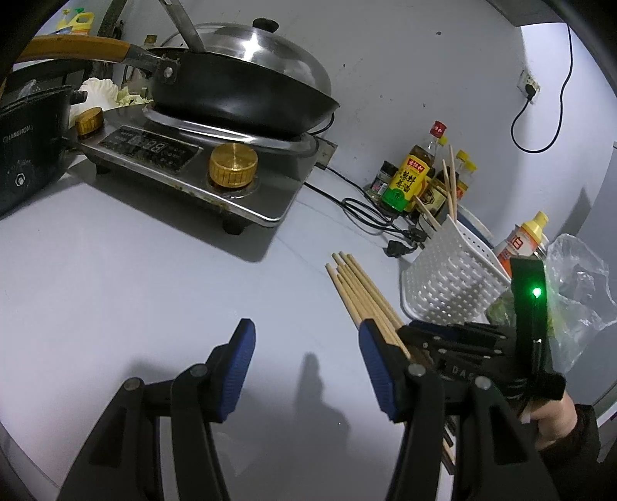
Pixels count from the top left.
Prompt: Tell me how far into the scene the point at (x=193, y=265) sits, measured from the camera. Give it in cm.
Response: 19.2cm, roughly.

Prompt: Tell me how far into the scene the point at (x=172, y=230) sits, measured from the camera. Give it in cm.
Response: 21.0cm, roughly.

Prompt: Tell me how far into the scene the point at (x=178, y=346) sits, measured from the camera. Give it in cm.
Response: 13.6cm, roughly.

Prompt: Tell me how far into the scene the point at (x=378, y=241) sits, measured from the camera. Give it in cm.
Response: 38.9cm, roughly.

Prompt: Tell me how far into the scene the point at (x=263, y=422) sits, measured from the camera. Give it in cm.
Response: 12.2cm, roughly.

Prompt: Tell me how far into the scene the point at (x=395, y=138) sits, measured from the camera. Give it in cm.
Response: 52.7cm, roughly.

